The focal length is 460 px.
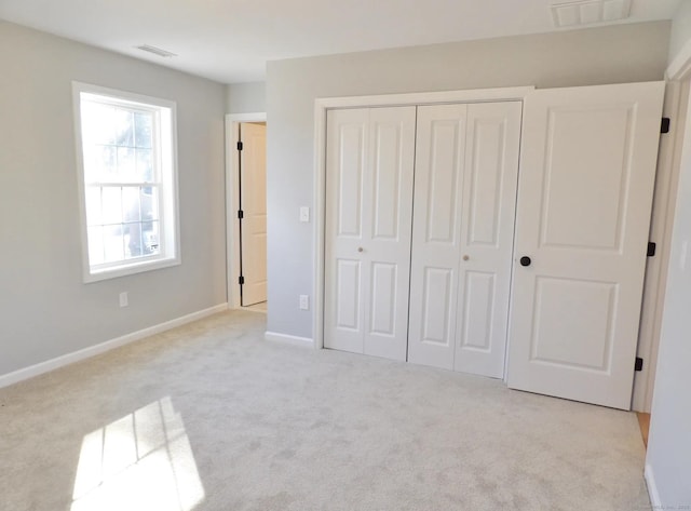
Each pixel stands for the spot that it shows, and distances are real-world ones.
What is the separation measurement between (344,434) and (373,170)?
1.97 m

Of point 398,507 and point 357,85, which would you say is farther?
point 357,85

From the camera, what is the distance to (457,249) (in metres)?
3.40

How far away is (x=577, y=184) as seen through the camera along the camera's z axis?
2869mm

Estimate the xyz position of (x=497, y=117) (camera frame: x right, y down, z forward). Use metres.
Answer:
(1.05, -0.95, 3.17)

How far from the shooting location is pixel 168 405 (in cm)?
288

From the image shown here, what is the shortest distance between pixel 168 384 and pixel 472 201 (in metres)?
2.50

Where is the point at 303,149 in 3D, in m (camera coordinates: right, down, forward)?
(-0.34, -0.88, 3.81)

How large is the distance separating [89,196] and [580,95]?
363 cm

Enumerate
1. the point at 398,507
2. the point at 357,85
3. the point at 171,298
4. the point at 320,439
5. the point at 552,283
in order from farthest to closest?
the point at 171,298 → the point at 357,85 → the point at 552,283 → the point at 320,439 → the point at 398,507

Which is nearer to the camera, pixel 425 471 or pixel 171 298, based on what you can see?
pixel 425 471

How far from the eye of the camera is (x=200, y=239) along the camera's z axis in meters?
4.75

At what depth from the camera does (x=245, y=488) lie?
2.09 meters

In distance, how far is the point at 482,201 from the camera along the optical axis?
10.7 ft

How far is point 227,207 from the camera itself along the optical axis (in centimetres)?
504

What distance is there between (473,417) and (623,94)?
2.12 m

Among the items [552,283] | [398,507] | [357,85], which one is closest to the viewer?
[398,507]

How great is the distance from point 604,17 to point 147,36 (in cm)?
298

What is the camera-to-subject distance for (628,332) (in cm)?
287

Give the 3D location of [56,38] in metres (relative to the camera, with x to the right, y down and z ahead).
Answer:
(-2.05, -1.54, 3.25)

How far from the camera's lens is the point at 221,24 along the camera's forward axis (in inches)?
117

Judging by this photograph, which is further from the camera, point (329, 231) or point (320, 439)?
point (329, 231)

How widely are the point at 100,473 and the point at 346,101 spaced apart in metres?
2.87
